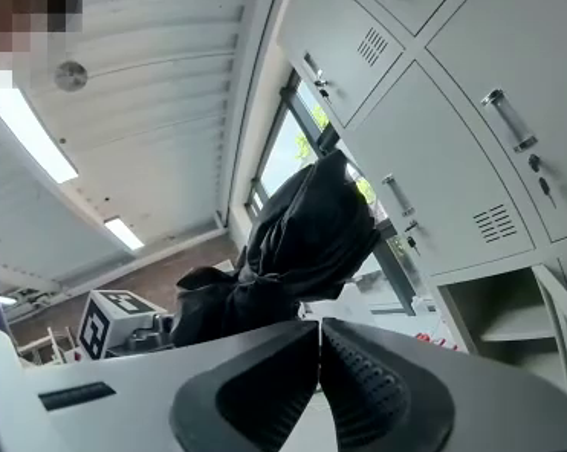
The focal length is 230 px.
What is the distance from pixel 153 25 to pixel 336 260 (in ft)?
6.17

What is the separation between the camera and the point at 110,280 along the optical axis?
13.417 ft

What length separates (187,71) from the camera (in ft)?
5.25

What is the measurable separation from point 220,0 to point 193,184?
8.052 ft

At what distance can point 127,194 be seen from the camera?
2.73 m

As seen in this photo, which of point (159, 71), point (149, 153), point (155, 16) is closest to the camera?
point (155, 16)

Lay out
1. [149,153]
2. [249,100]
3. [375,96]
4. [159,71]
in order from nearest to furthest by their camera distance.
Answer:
[375,96] < [159,71] < [249,100] < [149,153]

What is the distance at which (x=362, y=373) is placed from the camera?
7.5cm

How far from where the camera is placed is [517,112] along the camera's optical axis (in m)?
0.22

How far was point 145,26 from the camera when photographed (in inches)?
43.74

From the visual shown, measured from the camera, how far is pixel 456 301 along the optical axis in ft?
1.62

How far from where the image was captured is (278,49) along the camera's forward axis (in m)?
1.43

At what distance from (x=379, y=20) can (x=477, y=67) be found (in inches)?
9.23

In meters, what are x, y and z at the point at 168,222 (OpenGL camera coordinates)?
(-2.012, 0.046, -3.940)

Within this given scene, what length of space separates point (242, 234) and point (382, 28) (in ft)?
12.52

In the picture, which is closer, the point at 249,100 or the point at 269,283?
the point at 269,283

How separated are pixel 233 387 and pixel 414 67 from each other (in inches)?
20.20

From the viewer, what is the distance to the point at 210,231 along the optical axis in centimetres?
460.8

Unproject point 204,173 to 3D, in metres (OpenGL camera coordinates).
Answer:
(-1.121, 0.719, -3.147)

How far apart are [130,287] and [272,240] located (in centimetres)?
517.3

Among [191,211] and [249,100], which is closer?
[249,100]

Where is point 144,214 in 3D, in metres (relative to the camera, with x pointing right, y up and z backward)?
(-2.126, 0.146, -3.343)

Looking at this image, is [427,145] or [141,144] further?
[141,144]
